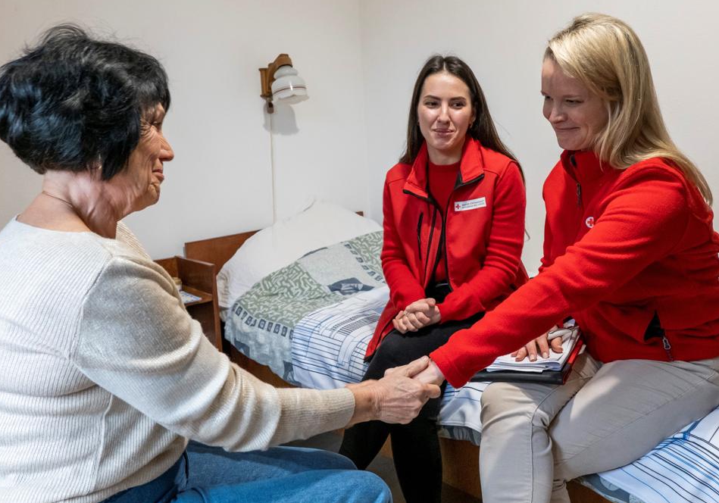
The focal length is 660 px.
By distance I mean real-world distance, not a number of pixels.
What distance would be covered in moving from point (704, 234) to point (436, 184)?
2.90 ft

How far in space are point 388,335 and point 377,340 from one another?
0.11 m

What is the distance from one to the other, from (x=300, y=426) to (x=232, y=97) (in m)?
2.28

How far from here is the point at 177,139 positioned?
2952mm

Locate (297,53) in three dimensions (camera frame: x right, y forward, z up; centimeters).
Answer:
(-32, 337, 102)

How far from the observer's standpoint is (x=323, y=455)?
1.32 meters

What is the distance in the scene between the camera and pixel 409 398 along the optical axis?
4.48 ft

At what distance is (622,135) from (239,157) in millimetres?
2111

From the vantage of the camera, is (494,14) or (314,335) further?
(494,14)

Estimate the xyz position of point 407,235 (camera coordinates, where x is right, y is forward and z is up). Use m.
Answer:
(0.15, 2.16, 0.05)

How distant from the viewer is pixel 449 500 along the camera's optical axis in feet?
6.88

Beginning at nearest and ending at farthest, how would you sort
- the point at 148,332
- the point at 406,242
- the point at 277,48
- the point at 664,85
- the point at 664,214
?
the point at 148,332 → the point at 664,214 → the point at 406,242 → the point at 664,85 → the point at 277,48

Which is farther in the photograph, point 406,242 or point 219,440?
point 406,242

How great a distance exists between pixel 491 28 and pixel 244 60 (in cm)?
117

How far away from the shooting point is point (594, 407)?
4.79ft

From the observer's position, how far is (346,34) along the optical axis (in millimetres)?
3591

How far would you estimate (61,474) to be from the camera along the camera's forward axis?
0.95 metres

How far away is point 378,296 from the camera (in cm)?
260

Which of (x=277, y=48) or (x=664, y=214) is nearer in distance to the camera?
(x=664, y=214)

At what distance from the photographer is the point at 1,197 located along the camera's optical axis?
253 centimetres

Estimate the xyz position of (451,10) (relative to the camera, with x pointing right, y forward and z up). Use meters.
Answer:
(0.44, 3.19, 1.17)

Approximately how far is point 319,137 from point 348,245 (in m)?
0.76

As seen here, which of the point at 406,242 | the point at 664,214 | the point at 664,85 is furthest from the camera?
the point at 664,85
